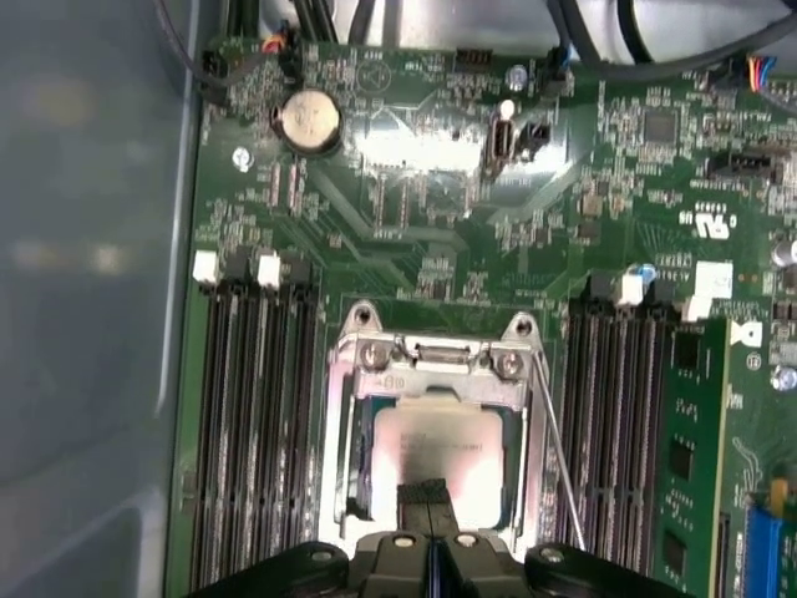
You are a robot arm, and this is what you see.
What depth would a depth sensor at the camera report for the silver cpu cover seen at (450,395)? Approx. 6.5 in.
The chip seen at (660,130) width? Approx. 0.5 in.
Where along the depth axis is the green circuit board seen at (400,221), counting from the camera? Approx. 6.8 in.
